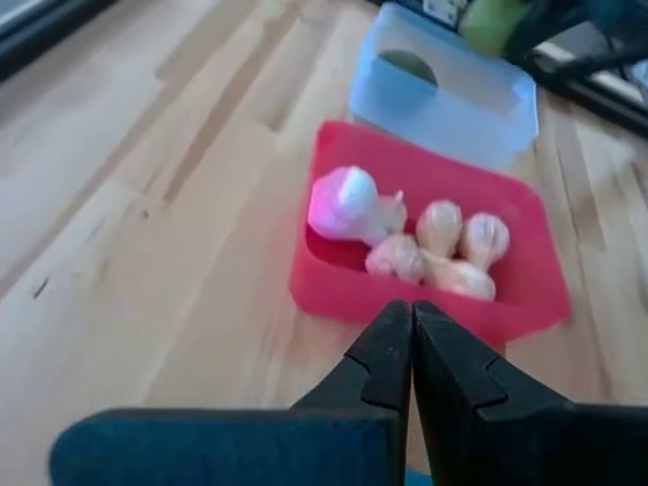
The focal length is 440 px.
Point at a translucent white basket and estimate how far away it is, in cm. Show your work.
Location: (469, 119)
Endpoints: (361, 53), (536, 135)
Apparent size = √((536 − 361)² + (135 − 53)²) = 193 px
Actual size ≈ 18.1 cm
Depth = focal length × actual size ÷ apparent size = 440 × 18.1 ÷ 193 = 41.3 cm
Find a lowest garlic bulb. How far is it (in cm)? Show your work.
Location: (393, 261)
Endpoints: (371, 250), (424, 262)
Apparent size = √((424 − 371)² + (262 − 250)²) = 54 px
Actual size ≈ 3.7 cm
Depth = focal length × actual size ÷ apparent size = 440 × 3.7 ÷ 54 = 30.1 cm
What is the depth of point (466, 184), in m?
0.349
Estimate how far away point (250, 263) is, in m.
0.296
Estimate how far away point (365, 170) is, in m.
0.335
